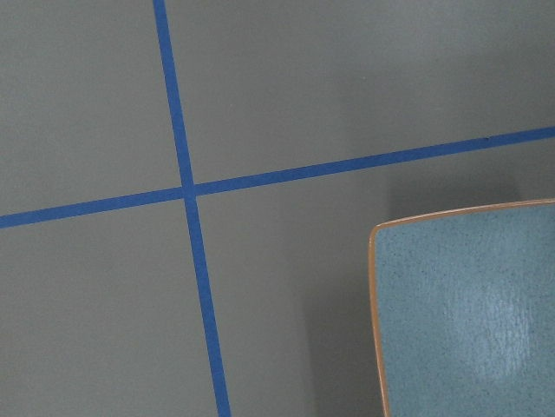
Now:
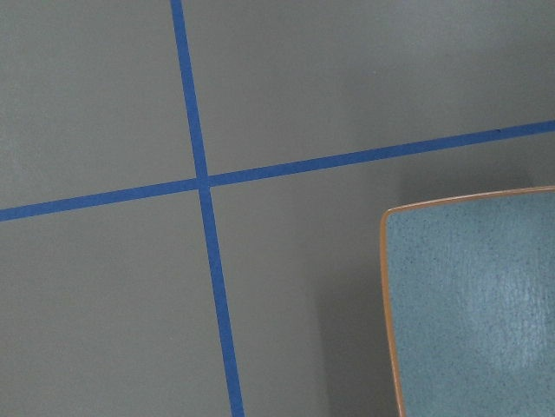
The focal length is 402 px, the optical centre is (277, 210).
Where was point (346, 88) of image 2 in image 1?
[335, 94]
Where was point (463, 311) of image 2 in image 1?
[449, 324]
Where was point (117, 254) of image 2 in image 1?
[101, 265]
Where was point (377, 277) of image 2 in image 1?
[365, 286]
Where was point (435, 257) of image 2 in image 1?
[423, 270]
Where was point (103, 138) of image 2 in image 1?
[84, 145]
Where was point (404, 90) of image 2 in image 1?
[393, 97]
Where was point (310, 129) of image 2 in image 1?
[298, 136]
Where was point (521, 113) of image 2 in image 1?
[509, 121]
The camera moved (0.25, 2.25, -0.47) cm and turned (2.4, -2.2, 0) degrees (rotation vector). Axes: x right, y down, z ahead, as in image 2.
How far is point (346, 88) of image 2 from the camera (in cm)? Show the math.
Match in image 1: (335, 94)
Lens distortion: small
Without the rotation = (335, 94) rotated by (-2.4, 2.2, 0) degrees = (350, 111)
Parallax in y = 111 - 88 = 23 px
Pixels from centre = 111 - 210 = -99 px
Depth = (focal length · move down - pixels from centre · move ahead) / parallax = (402 · 2.25 - (-99) · (-0.47)) / 23 = (904.5 - 46.53) / 23 = 857.97 / 23 = 37.3 cm
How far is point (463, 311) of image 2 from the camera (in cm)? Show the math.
Match in image 1: (449, 324)
Lens distortion: small
Without the rotation = (449, 324) rotated by (-2.4, 2.2, 0) degrees = (470, 345)
Parallax in y = 345 - 311 = 34 px
Pixels from centre = 345 - 210 = 135 px
Depth = (focal length · move down - pixels from centre · move ahead) / parallax = (402 · 2.25 - 135 · (-0.47)) / 34 = (904.5 - (-63.45)) / 34 = 967.95 / 34 = 28.5 cm
